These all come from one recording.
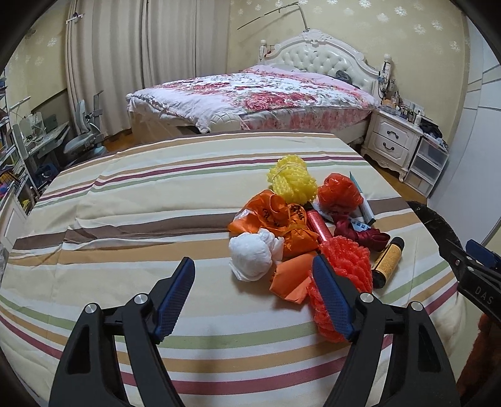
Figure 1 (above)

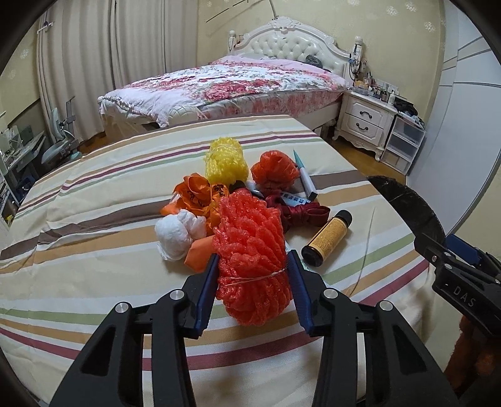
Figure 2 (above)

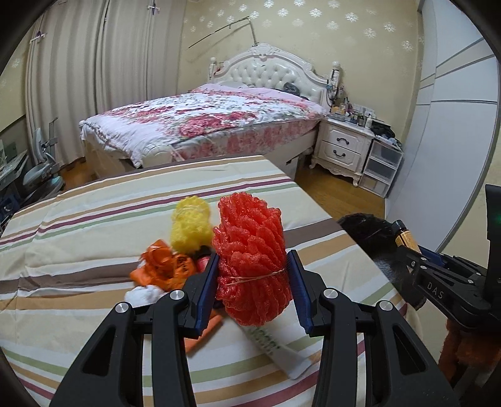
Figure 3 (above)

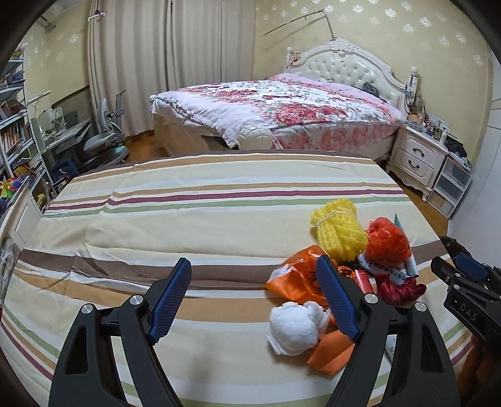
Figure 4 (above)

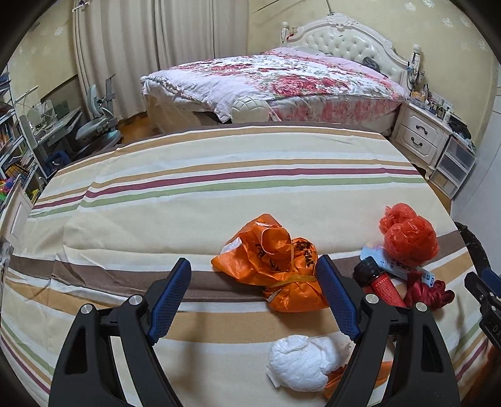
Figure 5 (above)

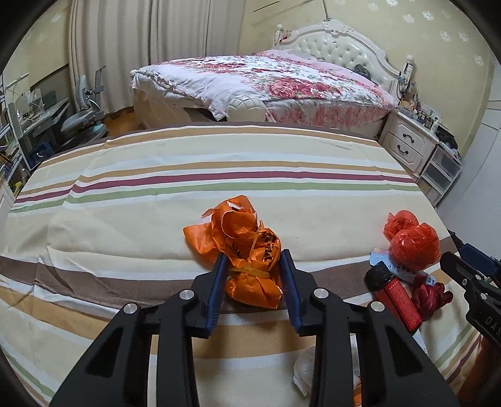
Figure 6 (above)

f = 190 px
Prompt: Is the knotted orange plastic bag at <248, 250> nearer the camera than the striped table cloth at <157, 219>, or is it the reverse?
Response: The knotted orange plastic bag.

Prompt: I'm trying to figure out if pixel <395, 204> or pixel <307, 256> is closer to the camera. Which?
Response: Pixel <307, 256>.

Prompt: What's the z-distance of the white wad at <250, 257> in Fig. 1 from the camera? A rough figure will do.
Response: 15 centimeters.

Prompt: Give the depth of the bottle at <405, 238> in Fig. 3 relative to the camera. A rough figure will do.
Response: 17 centimeters.

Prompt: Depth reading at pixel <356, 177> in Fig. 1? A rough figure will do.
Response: 29 centimeters.

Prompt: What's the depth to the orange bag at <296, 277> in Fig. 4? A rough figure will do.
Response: 15 centimeters.

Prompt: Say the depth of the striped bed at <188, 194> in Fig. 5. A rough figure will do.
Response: 21 centimeters.

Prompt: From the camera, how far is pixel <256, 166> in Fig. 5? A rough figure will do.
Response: 23 centimeters.

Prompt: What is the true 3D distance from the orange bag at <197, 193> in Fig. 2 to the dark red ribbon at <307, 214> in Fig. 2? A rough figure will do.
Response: 11 centimeters.

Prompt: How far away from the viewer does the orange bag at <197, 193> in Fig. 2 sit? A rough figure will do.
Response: 18 centimeters.

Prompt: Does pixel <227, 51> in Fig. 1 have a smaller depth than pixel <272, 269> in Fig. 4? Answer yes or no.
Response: No.

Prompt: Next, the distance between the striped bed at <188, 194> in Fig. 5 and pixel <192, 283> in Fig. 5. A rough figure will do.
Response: 10 centimeters.

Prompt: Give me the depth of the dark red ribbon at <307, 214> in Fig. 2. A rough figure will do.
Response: 18 centimeters.

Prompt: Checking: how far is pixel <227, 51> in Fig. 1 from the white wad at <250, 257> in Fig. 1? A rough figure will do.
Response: 354 centimeters.

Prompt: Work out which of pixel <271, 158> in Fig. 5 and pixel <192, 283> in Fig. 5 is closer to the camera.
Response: Pixel <192, 283> in Fig. 5.

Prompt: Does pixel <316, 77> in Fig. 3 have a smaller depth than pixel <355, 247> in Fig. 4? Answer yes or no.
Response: No.

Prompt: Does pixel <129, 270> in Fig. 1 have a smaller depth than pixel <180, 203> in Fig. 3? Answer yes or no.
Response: Yes.

